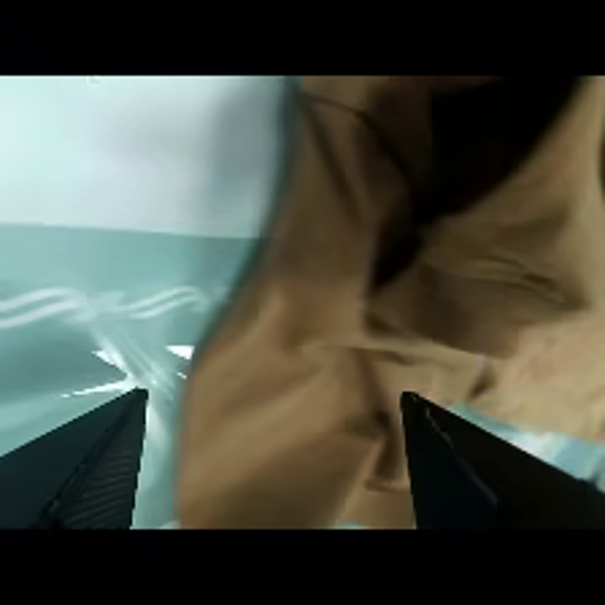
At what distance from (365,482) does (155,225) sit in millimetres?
187

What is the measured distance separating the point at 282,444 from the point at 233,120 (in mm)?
132

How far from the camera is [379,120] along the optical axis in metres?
0.188

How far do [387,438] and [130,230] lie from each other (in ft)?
0.591

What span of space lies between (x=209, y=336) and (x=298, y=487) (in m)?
0.107

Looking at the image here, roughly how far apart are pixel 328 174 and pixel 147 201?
0.188 feet

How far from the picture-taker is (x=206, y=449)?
0.218 metres

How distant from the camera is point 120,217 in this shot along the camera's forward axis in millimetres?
152

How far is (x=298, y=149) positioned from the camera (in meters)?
0.178

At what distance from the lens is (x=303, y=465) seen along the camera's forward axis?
0.266 metres

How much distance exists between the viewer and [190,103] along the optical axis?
0.491 feet

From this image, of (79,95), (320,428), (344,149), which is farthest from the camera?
(320,428)

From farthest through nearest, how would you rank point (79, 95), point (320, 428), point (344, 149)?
point (320, 428), point (344, 149), point (79, 95)

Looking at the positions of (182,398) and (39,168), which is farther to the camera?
(182,398)

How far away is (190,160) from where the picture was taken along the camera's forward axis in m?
0.157

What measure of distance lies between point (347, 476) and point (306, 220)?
138 mm

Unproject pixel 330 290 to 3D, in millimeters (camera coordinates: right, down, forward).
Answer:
(16, -7, 214)

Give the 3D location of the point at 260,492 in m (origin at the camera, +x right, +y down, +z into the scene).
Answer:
(-0.008, 0.071, 0.255)

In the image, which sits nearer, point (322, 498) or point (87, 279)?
point (87, 279)

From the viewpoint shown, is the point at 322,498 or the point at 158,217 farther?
the point at 322,498

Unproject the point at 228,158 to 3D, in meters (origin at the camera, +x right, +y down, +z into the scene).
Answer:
(-0.014, -0.039, 0.164)

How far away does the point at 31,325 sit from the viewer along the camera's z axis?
0.151 metres

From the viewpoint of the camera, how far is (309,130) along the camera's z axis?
175 mm
